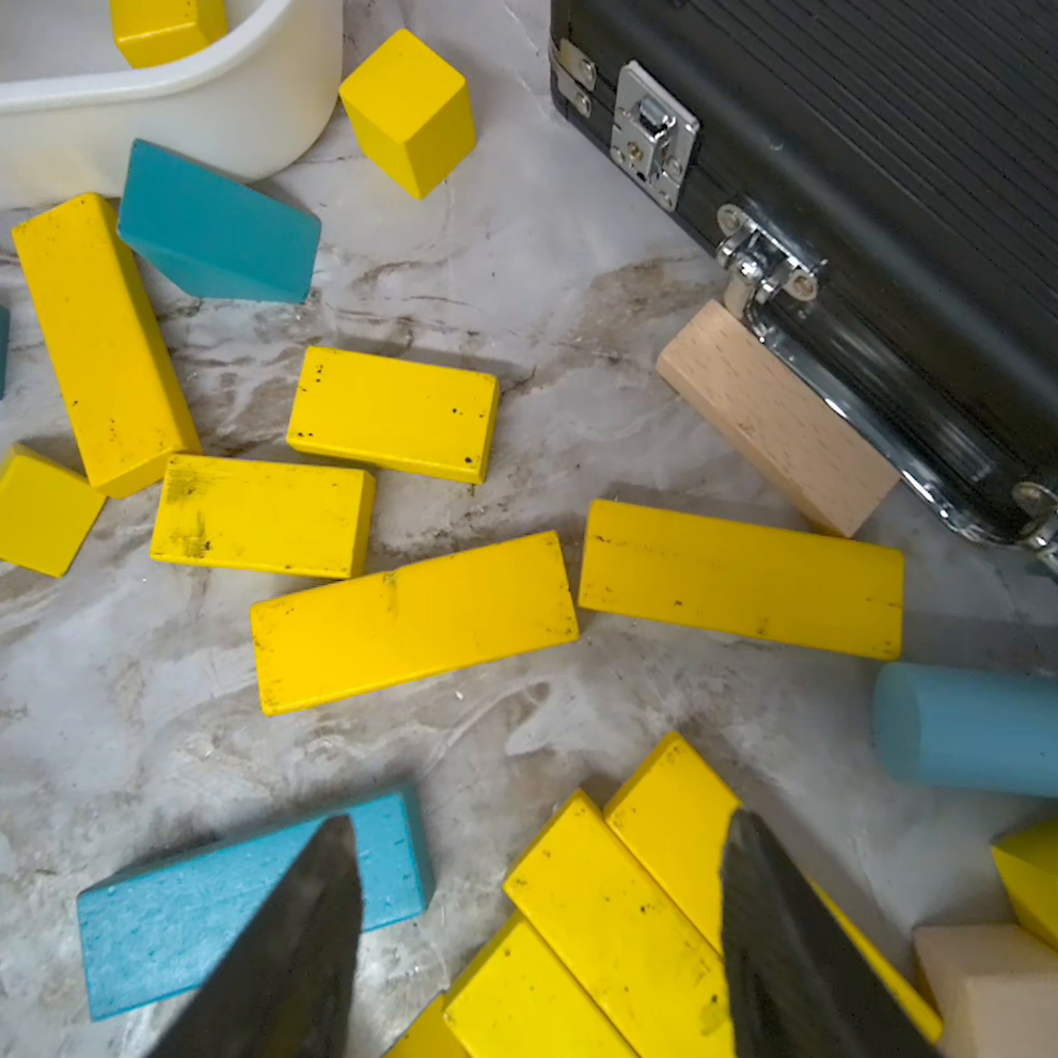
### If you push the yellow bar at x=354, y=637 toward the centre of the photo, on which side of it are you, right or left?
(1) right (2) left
(2) left

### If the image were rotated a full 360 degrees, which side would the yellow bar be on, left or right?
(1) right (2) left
(2) left

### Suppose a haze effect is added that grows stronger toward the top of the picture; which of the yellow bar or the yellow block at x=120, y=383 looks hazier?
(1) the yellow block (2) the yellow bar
(1) the yellow block

